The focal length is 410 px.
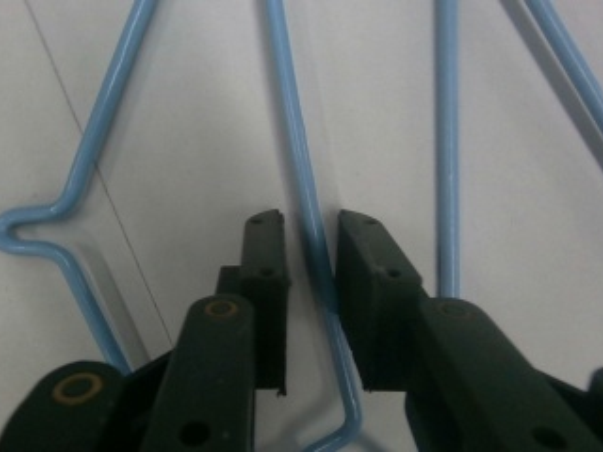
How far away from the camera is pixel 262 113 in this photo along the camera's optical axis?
108 mm

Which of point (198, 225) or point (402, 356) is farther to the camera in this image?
point (198, 225)

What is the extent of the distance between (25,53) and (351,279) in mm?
102

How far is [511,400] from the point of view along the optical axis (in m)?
0.051

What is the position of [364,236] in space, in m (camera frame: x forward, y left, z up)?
(0.084, -0.013, -0.002)

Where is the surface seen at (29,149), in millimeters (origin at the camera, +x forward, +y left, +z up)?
(104, 73, 21)

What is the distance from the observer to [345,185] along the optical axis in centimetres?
11.0

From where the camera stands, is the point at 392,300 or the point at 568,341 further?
the point at 568,341

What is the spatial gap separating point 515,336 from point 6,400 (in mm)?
142

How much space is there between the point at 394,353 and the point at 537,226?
0.212 feet

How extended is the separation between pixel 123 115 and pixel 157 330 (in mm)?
59

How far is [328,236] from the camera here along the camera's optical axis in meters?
0.110

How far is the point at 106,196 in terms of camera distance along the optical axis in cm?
10.6

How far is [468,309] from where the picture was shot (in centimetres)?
7.0

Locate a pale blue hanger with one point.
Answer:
[302,179]

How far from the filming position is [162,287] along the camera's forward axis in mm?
109

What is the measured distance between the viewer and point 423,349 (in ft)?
0.212

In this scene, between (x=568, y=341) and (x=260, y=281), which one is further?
(x=568, y=341)
